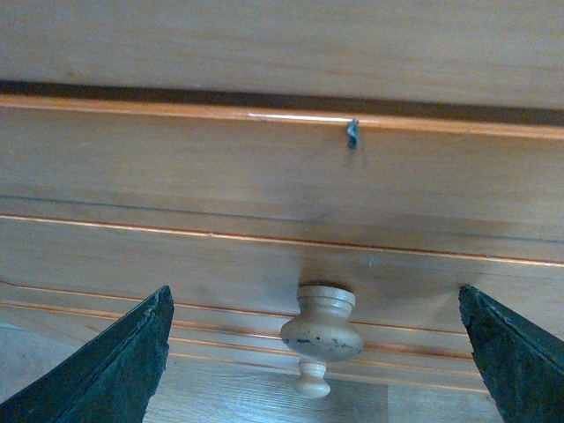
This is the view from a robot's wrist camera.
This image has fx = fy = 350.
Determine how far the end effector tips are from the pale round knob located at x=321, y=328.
0.4 inches.
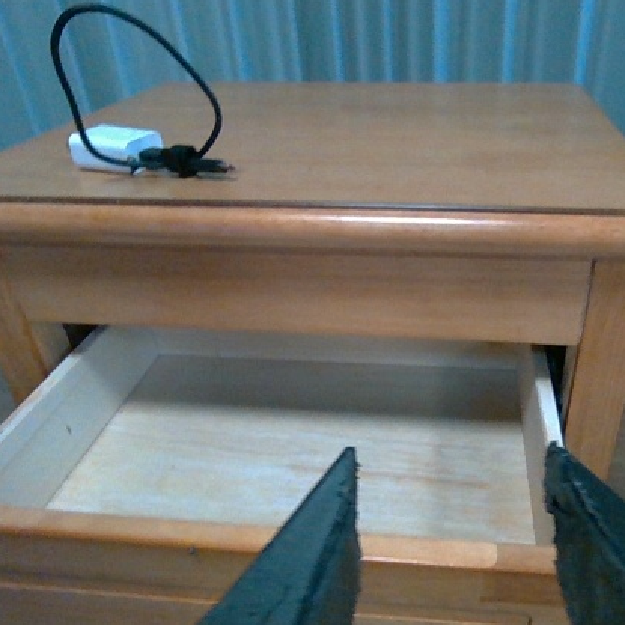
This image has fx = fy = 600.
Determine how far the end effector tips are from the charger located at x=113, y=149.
14.8 inches.
